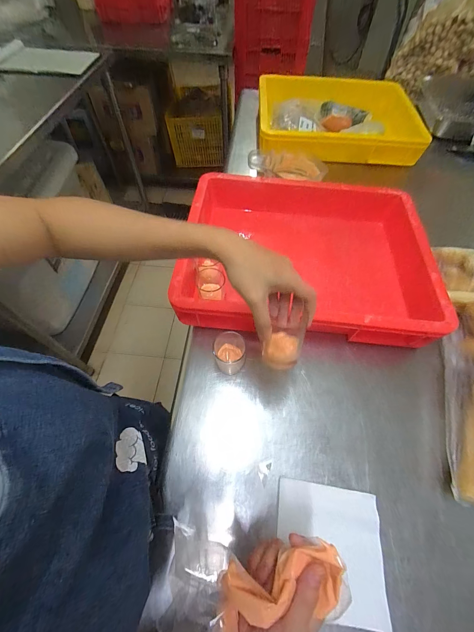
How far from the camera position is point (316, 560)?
0.657 feet

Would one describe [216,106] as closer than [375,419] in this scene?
No

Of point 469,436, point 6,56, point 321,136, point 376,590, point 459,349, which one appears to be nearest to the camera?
point 376,590

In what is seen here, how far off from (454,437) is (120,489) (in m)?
0.43

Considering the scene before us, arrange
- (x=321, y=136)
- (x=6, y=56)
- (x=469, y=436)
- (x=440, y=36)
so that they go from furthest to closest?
(x=440, y=36) > (x=6, y=56) > (x=321, y=136) > (x=469, y=436)

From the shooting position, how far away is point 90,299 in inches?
48.83

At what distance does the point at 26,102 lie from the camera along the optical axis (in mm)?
1047

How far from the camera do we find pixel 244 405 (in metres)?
0.40

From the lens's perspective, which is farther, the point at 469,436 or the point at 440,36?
the point at 440,36

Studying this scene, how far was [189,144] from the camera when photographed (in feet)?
6.13

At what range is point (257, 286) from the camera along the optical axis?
25.1cm

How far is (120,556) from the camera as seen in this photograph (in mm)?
185

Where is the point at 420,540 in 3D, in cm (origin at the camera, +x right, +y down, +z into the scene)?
(23.0, 28.2, 31.4)

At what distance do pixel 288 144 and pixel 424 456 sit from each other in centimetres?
74.9

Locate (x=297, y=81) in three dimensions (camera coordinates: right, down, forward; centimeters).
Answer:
(19.5, -75.6, 86.1)

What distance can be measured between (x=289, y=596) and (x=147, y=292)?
1460mm

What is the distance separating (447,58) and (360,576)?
2.94m

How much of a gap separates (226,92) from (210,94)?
22.90 inches

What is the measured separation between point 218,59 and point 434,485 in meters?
1.83

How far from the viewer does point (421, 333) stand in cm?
39.3

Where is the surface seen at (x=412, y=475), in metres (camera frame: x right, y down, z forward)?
(0.242, 0.222, 0.349)

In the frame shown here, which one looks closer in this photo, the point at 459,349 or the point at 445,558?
the point at 445,558

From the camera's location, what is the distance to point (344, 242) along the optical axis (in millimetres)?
580
